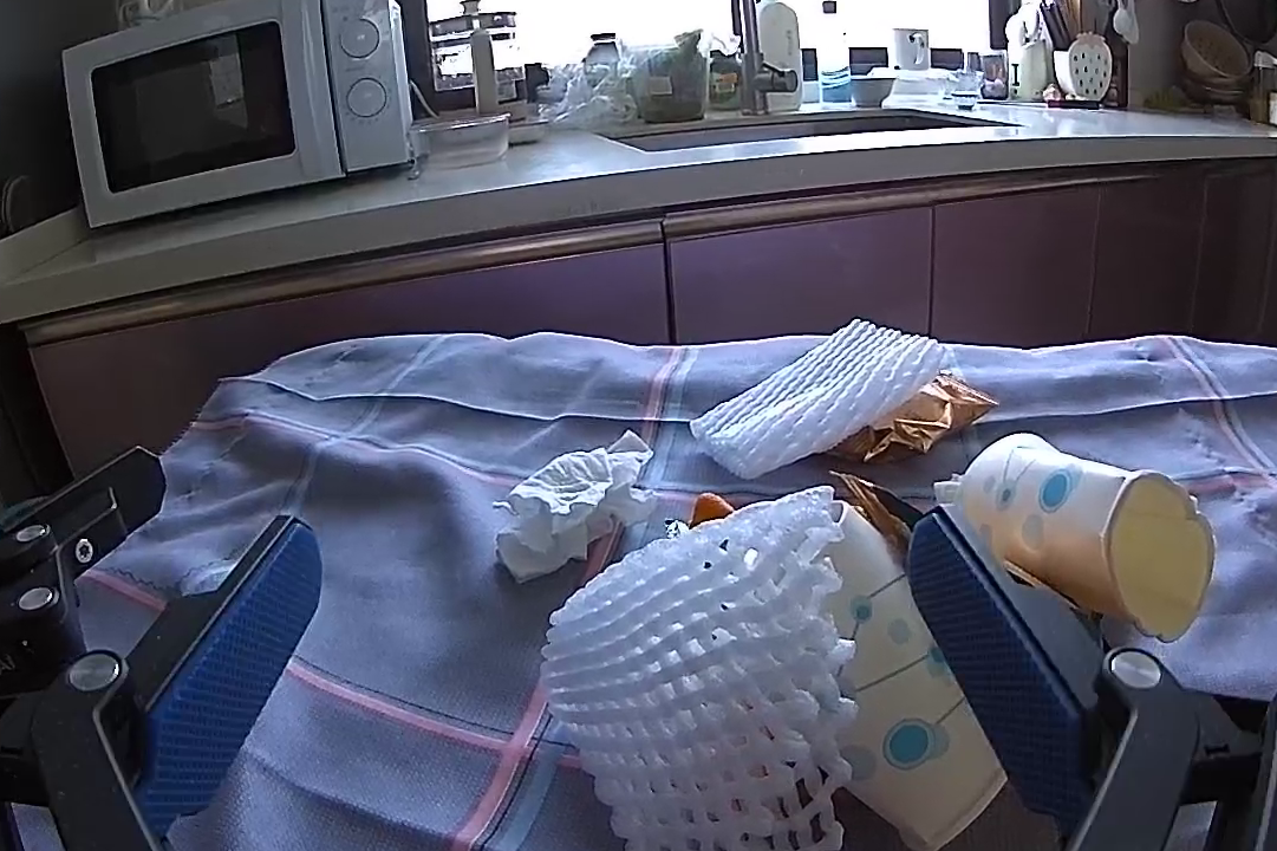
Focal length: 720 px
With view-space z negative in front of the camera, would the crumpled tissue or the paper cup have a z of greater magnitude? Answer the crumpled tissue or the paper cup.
The crumpled tissue.
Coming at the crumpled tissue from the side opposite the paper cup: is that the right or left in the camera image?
Left.
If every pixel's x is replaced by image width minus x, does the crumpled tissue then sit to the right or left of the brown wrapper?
Right.
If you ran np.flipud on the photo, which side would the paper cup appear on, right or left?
Right.
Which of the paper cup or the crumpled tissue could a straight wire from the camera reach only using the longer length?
The crumpled tissue.
